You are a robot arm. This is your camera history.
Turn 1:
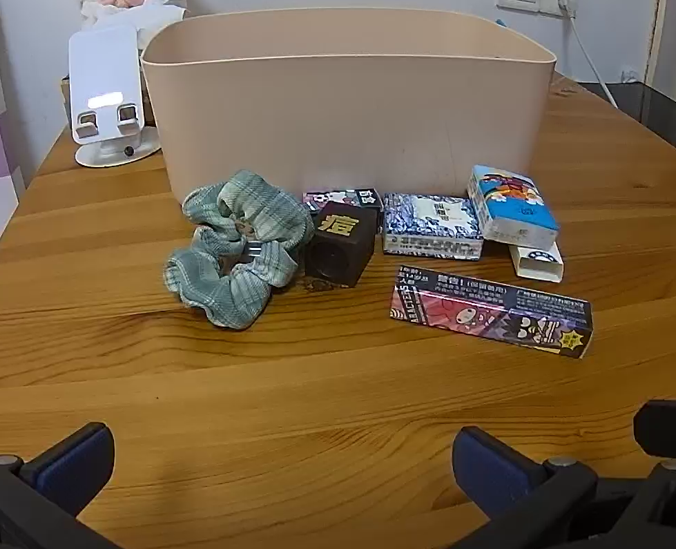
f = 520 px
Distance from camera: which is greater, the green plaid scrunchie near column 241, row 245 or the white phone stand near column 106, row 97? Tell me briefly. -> Farther: the white phone stand
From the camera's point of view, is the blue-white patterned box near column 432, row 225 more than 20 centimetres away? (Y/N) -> Y
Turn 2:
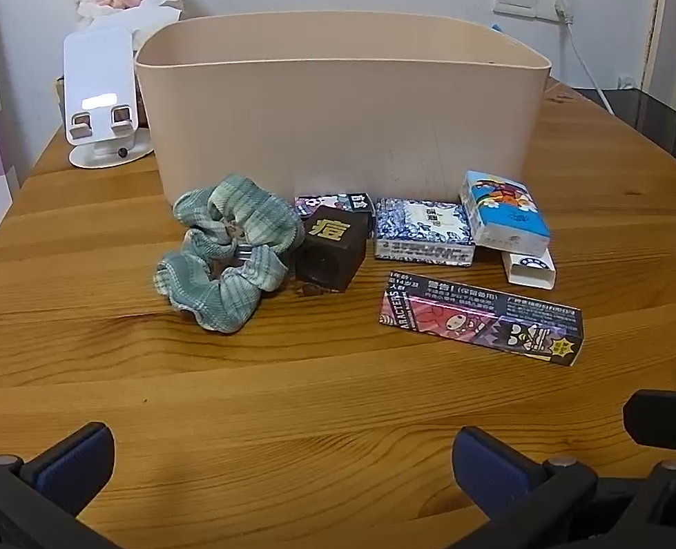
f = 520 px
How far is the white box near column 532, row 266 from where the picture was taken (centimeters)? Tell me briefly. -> Estimated at 31.4 centimetres.
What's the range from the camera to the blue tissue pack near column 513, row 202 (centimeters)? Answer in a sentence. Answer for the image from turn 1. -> The blue tissue pack near column 513, row 202 sits about 31.9 centimetres away.
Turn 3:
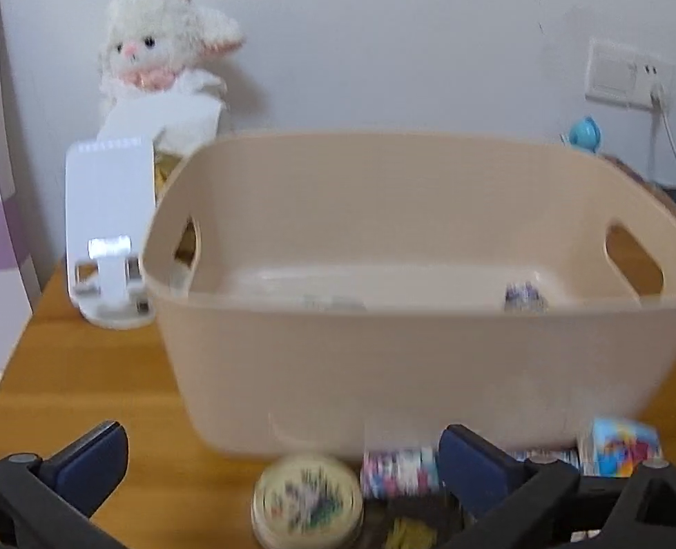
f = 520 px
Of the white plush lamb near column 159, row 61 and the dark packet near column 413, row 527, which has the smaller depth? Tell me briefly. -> the dark packet
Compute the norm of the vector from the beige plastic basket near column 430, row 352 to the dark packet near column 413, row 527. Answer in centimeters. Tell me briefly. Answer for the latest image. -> 8.0 centimetres or so.
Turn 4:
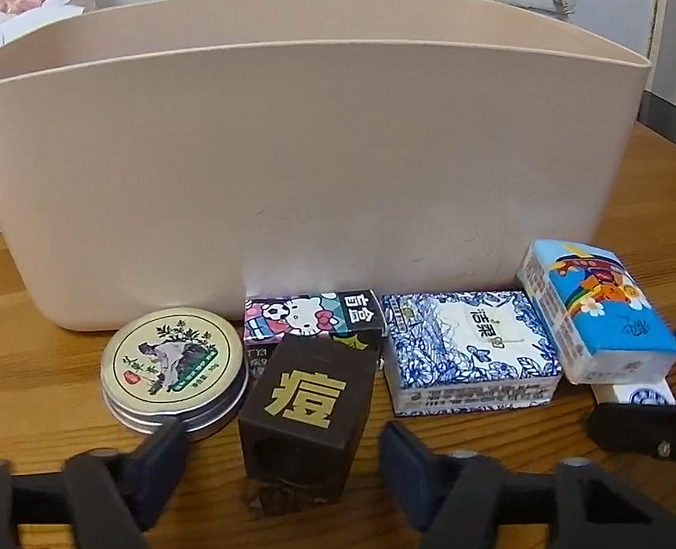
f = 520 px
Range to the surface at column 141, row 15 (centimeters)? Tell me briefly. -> Looks like 28.8 centimetres.
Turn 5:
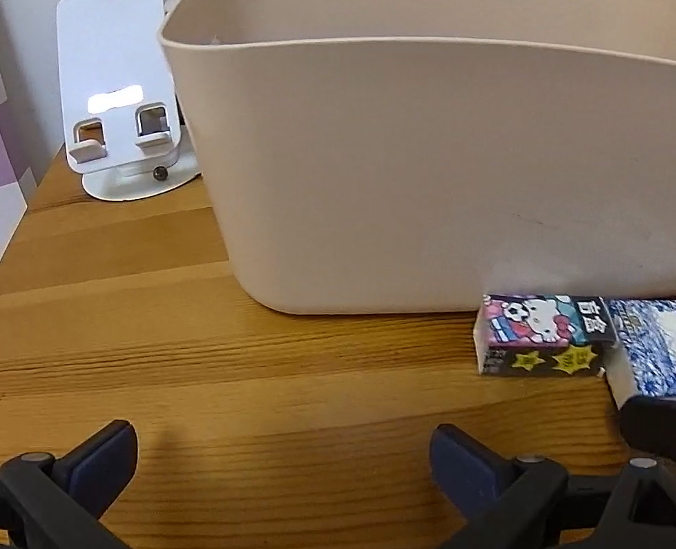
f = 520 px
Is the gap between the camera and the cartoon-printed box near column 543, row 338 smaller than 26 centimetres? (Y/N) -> Y
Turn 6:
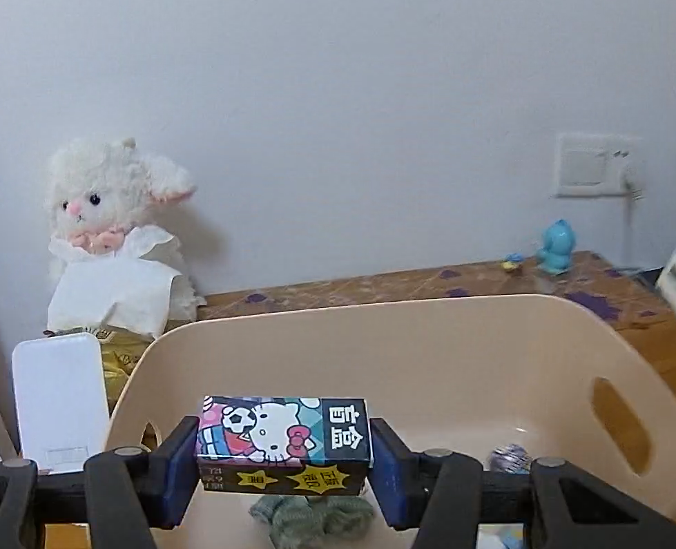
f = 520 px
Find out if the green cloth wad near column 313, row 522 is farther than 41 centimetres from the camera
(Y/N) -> N
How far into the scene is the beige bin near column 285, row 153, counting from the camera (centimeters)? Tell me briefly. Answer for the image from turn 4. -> Estimated at 16.1 centimetres.
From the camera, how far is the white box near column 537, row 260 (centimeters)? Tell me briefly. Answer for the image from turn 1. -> Maybe 31.4 centimetres.
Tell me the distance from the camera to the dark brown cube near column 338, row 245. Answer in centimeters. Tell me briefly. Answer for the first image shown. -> Roughly 29.7 centimetres.
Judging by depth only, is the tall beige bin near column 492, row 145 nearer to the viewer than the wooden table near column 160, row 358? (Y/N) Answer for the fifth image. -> Y
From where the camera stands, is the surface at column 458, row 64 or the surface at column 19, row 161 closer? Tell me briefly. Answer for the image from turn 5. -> Looks like the surface at column 458, row 64.
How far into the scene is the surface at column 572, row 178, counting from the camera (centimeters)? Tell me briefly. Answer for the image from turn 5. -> 15.0 centimetres.
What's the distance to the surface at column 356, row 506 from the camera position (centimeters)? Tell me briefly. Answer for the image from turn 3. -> Looks like 22.7 centimetres.
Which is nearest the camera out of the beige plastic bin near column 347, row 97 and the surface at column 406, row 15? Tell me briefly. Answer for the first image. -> Looks like the beige plastic bin near column 347, row 97.
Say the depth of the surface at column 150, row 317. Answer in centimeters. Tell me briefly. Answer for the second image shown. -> 28.6 centimetres.
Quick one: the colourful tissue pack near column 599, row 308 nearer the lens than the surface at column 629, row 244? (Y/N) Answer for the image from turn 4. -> Y
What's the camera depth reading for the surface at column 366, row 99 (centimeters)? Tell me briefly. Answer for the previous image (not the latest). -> Maybe 13.2 centimetres.
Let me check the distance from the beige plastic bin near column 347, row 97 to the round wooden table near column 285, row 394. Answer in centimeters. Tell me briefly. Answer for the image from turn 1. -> The distance is about 18.5 centimetres.
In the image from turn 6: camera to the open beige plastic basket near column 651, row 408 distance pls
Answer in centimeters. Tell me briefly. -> I'd estimate 25.3 centimetres.
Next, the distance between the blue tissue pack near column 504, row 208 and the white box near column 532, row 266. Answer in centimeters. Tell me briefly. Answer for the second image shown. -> It comes to 4.1 centimetres.
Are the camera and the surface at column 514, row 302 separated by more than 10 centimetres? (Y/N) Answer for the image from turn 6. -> Y
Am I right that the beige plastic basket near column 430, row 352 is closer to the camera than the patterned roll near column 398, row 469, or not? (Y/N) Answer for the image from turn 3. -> Y
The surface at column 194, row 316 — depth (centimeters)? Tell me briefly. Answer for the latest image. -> Roughly 55.4 centimetres from the viewpoint.
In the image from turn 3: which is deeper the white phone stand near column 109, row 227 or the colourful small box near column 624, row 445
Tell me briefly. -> The farther one is the white phone stand.
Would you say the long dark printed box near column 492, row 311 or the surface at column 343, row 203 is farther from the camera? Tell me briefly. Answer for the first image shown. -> The surface at column 343, row 203 is the farther one.
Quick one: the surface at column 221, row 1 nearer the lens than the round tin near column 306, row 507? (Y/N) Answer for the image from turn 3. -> N
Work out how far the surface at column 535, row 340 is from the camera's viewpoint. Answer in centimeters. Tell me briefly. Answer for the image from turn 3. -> About 20.5 centimetres.
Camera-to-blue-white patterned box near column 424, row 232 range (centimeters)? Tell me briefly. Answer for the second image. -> 32.7 centimetres, roughly.
